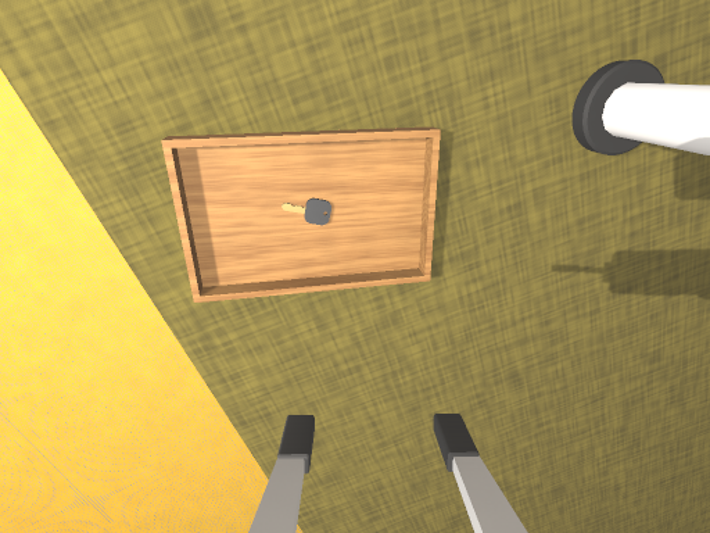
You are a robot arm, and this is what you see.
(1) Check whether the distance from the camera to the key at (312, 210) exceeds 50 centimeters.
[A] No
[B] Yes
Solution: A
(2) Which object has the greater depth, the tray at (279, 242) or pixel (100, 449)?
[A] the tray at (279, 242)
[B] pixel (100, 449)
Solution: B
(3) distance from the tray at (279, 242) to the key at (312, 210)?
[A] 25.2 centimeters
[B] 4.9 centimeters
[C] 14.6 centimeters
[D] 8.4 centimeters
Solution: B
(4) How far away from the viewer does pixel (81, 393) sit?
[A] 207.4 centimeters
[B] 122.4 centimeters
[C] 72.3 centimeters
Solution: B
(5) Which of the two, pixel (7, 224) or pixel (205, 432), is further from the camera?
[A] pixel (205, 432)
[B] pixel (7, 224)
Solution: A
(6) How far is pixel (7, 224) from pixel (205, 432)?
[A] 165.8 centimeters
[B] 39.3 centimeters
[C] 80.7 centimeters
[D] 19.1 centimeters
Solution: C
(7) Give the depth of pixel (411, 485) relative to the camera.
[A] 210.3 centimeters
[B] 63.1 centimeters
[C] 383.8 centimeters
[D] 115.2 centimeters
Solution: B
(8) How far is pixel (100, 449) to pixel (81, 393)?
[A] 10.6 centimeters
[B] 22.2 centimeters
Solution: B
